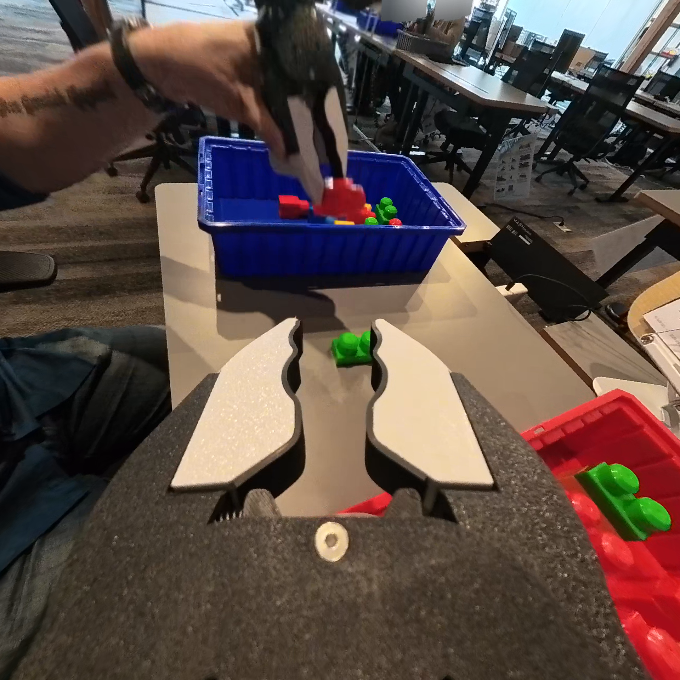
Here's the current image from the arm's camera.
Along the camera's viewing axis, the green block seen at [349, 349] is 15 inches out.
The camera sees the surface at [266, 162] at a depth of 22 inches.
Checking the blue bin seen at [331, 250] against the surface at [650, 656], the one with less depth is the surface at [650, 656].
